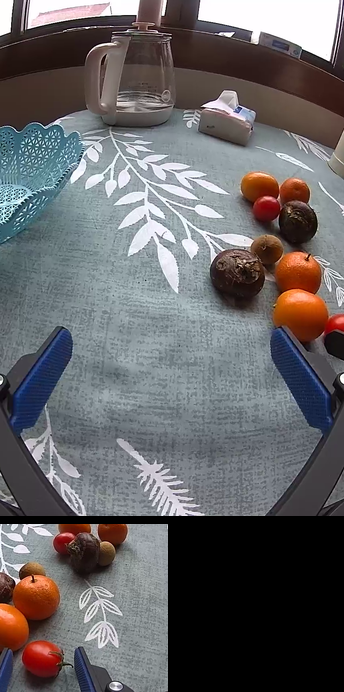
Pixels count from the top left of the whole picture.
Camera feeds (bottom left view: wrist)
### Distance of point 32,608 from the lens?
13.8 centimeters

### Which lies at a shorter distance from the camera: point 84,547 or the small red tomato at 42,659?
the small red tomato at 42,659

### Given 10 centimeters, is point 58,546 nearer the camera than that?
no

